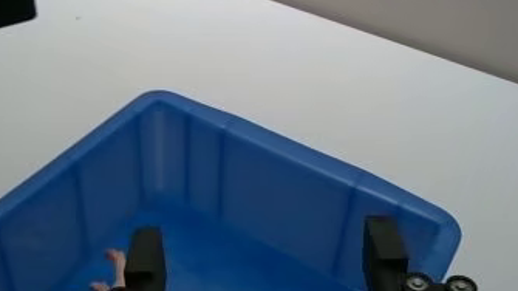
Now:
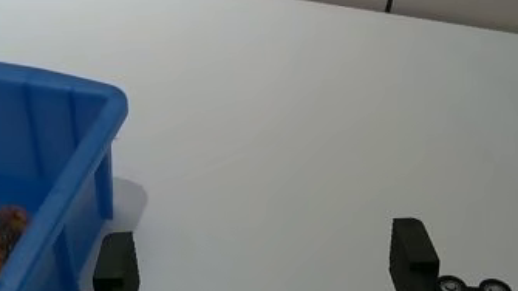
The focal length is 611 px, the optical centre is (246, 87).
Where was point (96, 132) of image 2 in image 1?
[431, 266]
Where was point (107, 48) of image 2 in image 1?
[398, 135]
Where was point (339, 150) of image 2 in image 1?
out of view
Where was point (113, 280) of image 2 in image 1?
on the gripper
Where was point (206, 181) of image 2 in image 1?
out of view
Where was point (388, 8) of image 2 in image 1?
out of view
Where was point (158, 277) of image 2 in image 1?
out of view
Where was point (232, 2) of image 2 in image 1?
out of view
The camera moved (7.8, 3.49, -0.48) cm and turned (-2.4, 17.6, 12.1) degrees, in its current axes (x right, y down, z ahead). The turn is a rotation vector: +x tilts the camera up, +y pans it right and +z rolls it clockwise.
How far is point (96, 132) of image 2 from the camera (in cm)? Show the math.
In image 1: (431, 266)
Lens distortion: small
Corrected for the turn = (431, 266) rotated by (2.4, -17.6, -12.1) degrees = (267, 209)
Disparity in x = 267 - 96 = 171 px
Pixels from centre = 267 - 246 = 21 px
Depth = (focal length * move right - pixels from centre * move ahead) / disparity = (611 * 7.8 - 21 * (-0.48)) / 171 = (4765.8 - (-10.08)) / 171 = 4775.88 / 171 = 27.9 cm
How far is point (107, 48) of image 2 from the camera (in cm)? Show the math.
In image 1: (398, 135)
Lens distortion: small
Corrected for the turn = (398, 135) rotated by (2.4, -17.6, -12.1) degrees = (212, 96)
Disparity in x = 212 - 107 = 105 px
Pixels from centre = 212 - 246 = -34 px
Depth = (focal length * move right - pixels from centre * move ahead) / disparity = (611 * 7.8 - (-34) * (-0.48)) / 105 = (4765.8 - 16.32) / 105 = 4749.48 / 105 = 45.2 cm
